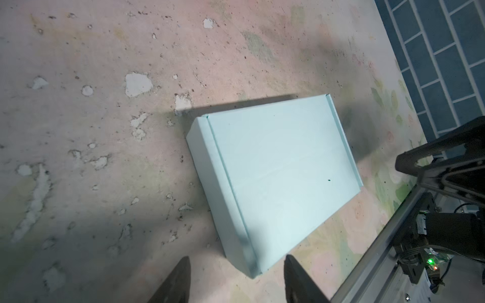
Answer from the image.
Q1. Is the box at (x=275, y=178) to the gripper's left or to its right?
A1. Right

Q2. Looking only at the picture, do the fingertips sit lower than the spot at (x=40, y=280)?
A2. No

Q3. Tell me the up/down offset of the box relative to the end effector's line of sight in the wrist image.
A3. 2.2 cm up

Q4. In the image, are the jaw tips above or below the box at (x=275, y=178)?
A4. Below

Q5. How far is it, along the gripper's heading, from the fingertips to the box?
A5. 4.8 cm

